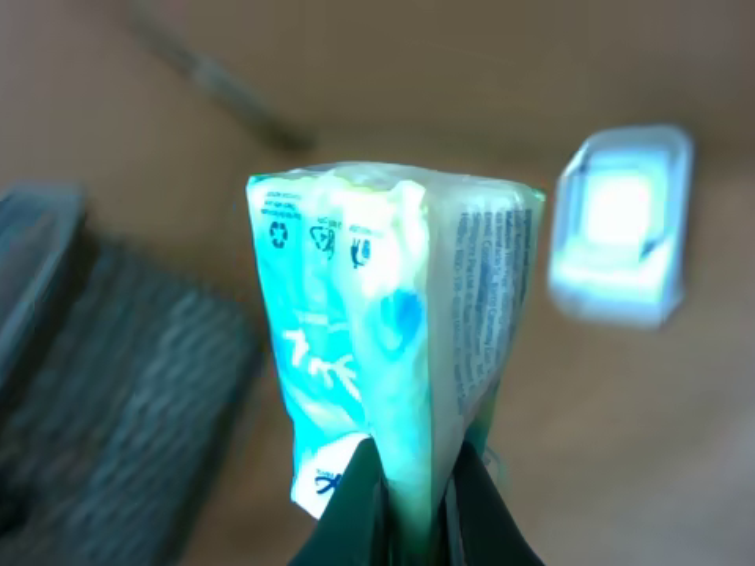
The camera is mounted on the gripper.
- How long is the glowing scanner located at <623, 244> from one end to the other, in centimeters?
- 16.1 cm
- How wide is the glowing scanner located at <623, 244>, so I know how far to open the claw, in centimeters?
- 9.7 cm
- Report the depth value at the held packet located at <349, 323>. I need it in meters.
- 0.077 m
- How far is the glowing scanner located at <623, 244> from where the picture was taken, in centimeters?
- 38.8 cm
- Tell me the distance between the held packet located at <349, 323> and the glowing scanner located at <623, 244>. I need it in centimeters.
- 35.1 cm
